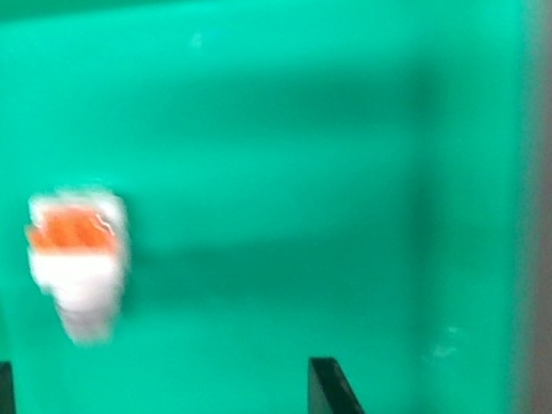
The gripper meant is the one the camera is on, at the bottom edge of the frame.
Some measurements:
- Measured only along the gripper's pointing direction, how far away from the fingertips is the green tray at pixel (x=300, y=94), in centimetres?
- Approximately 9 centimetres
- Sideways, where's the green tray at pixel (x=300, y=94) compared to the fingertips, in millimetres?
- Right by 54 millimetres
